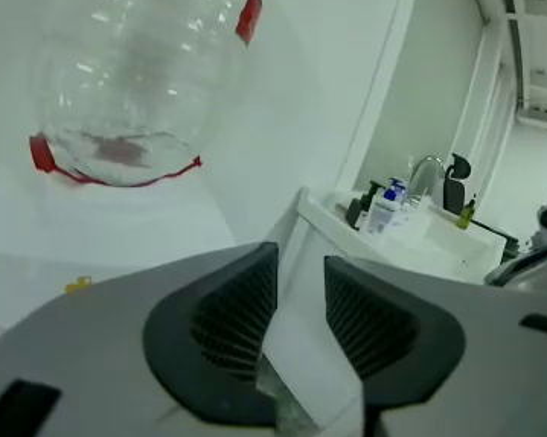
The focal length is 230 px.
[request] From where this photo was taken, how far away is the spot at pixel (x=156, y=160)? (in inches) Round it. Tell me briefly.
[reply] The estimated depth of the spot at pixel (x=156, y=160) from the camera is 11 inches.
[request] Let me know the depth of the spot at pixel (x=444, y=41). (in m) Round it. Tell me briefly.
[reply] The spot at pixel (x=444, y=41) appears at a camera distance of 0.90 metres.
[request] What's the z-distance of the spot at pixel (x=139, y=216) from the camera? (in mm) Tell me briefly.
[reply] Looking through the camera, the spot at pixel (x=139, y=216) is about 241 millimetres away.
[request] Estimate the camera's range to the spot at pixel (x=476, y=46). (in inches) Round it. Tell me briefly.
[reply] The distance from the camera to the spot at pixel (x=476, y=46) is 47 inches.
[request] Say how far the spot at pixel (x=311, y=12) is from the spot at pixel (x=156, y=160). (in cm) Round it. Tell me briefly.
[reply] Between the spot at pixel (x=311, y=12) and the spot at pixel (x=156, y=160), the distance is 49 centimetres.
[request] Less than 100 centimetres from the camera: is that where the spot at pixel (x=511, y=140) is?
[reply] no
